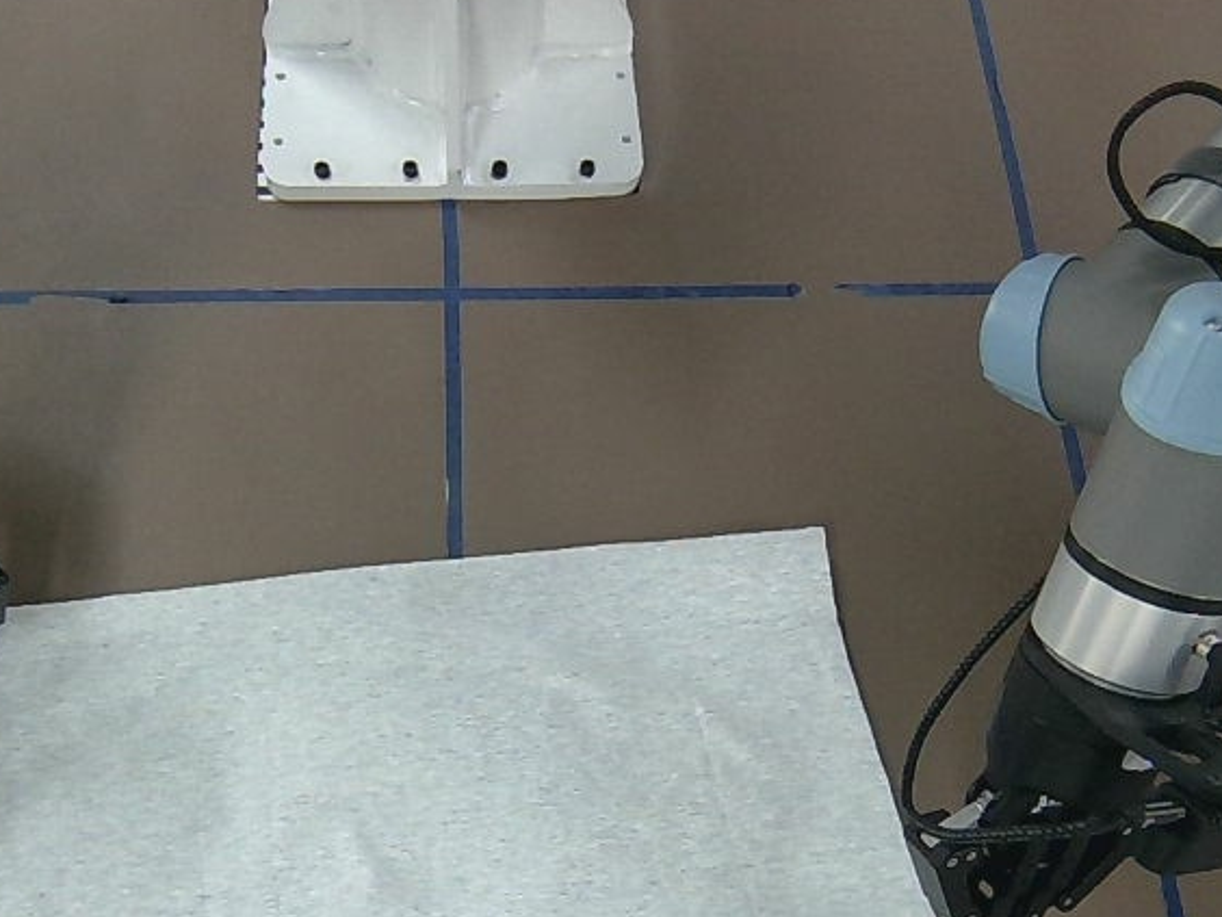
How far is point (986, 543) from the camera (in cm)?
93.7
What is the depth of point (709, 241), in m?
1.03
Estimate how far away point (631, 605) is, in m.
0.90
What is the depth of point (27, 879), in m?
0.79
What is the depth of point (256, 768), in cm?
84.8
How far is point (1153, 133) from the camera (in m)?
1.09
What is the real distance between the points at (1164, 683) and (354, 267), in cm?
62.4
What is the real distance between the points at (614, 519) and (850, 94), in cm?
40.2
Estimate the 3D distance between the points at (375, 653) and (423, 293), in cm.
27.3
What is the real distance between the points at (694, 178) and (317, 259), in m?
0.27
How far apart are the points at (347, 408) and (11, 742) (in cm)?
29.5
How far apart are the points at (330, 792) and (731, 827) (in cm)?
22.5
